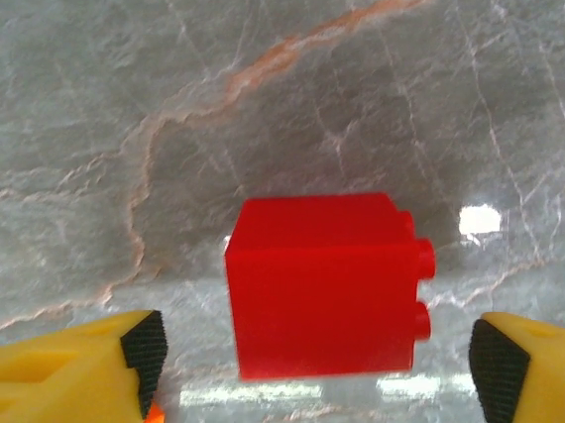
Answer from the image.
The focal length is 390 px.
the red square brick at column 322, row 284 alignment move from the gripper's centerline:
Right 0.0 inches, then up 0.8 inches.
